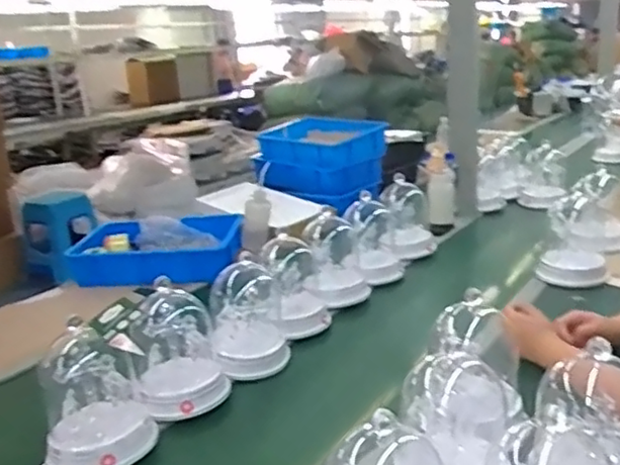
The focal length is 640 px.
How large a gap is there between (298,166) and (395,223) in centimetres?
46.4

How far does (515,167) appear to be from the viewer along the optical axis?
2.291 meters

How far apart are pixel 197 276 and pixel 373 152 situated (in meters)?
0.788

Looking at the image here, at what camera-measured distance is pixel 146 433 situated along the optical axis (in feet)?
2.938

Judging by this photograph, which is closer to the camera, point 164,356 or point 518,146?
point 164,356

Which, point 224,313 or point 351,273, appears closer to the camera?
point 224,313

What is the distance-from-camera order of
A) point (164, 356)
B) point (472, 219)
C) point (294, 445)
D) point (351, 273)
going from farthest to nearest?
point (472, 219) → point (351, 273) → point (164, 356) → point (294, 445)

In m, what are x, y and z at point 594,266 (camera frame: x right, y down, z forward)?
(0.637, 0.076, 1.433)

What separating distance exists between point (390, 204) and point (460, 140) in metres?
0.374

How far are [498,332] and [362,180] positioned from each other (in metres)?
1.085

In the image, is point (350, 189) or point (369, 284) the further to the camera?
point (350, 189)

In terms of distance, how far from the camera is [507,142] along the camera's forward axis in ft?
7.614

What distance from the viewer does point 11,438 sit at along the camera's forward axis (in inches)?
42.29

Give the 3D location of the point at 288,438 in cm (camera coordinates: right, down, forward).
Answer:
(-3.2, 31.2, 96.8)

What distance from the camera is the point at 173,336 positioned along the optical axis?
3.489 feet

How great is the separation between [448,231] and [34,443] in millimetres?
1196

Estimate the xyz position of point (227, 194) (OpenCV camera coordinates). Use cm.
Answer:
(-27.1, -12.4, 209.0)

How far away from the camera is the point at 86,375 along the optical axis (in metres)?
0.920

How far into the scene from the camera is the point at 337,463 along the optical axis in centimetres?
63.1

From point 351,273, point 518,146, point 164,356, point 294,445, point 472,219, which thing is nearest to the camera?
point 294,445

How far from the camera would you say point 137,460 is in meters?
0.885

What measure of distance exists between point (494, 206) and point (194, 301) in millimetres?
1283

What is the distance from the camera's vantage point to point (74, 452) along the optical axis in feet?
2.832
